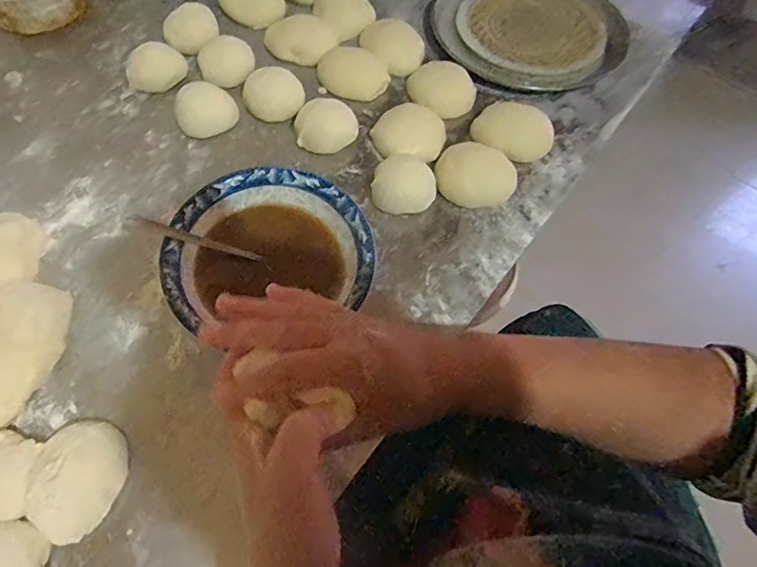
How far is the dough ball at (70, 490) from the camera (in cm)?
35.2
